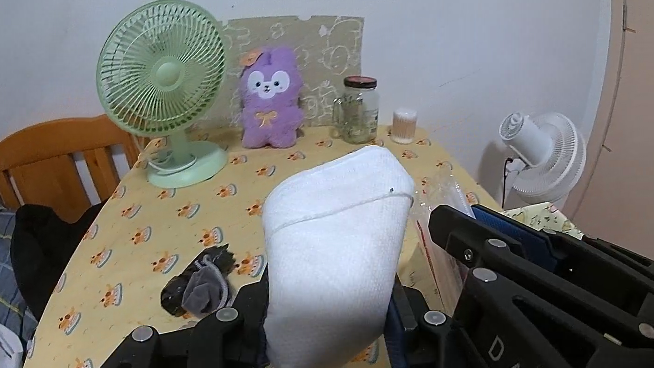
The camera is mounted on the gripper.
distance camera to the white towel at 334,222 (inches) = 3.9
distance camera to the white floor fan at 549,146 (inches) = 24.5
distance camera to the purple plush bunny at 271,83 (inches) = 22.2
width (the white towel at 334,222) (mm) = 43
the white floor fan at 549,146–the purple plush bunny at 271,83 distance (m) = 0.743
